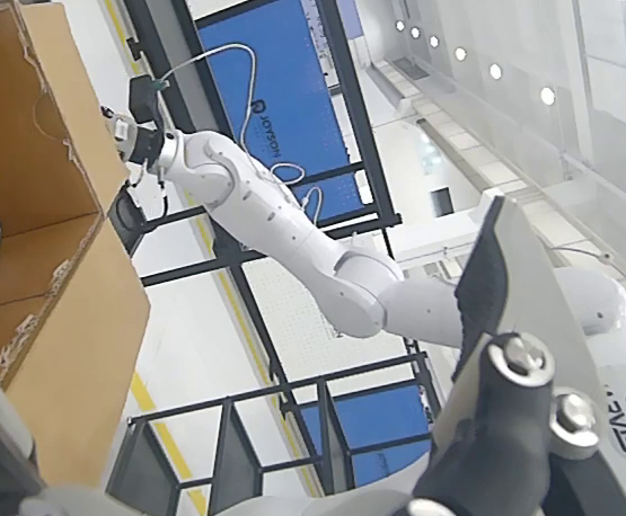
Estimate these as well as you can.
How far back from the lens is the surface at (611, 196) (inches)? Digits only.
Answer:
219.2
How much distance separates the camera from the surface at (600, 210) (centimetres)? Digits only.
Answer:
570.5
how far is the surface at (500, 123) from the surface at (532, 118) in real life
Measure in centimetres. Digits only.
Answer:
35.6
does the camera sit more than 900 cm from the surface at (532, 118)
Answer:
No.
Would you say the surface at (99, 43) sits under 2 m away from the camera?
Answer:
No.
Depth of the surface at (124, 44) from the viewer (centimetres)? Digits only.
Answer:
307.9
